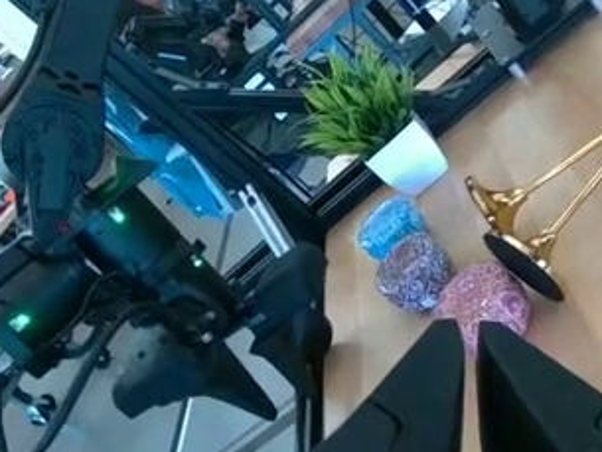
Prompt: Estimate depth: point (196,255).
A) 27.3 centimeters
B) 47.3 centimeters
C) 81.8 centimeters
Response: B

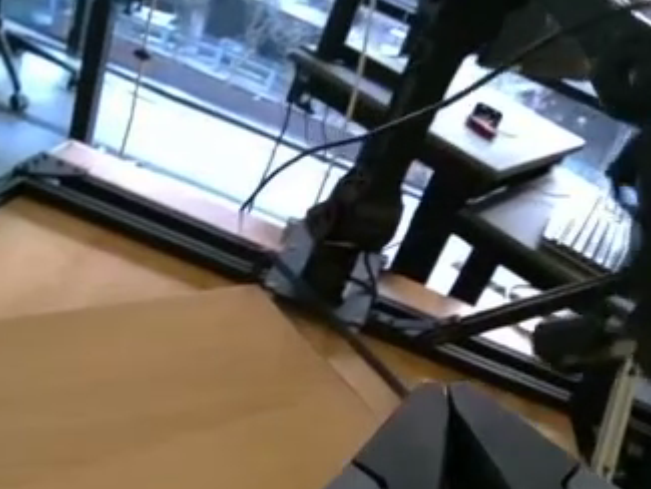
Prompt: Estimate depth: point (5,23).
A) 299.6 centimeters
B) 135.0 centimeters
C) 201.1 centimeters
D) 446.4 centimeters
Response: A

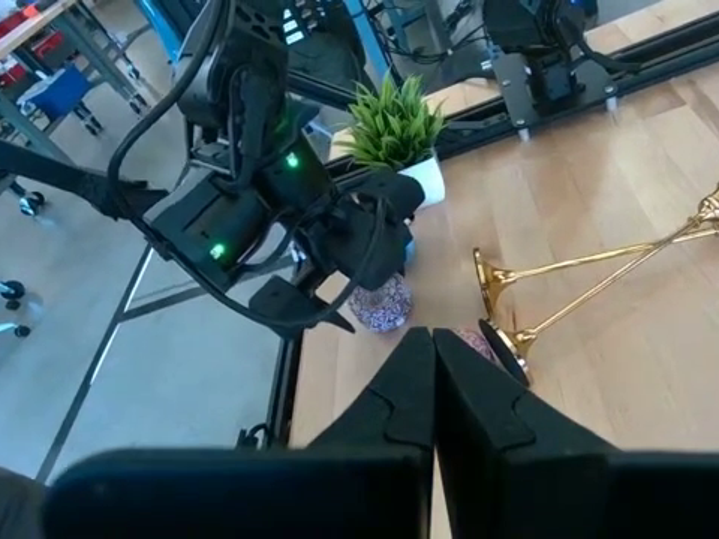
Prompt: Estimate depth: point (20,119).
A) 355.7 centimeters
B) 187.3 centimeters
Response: A

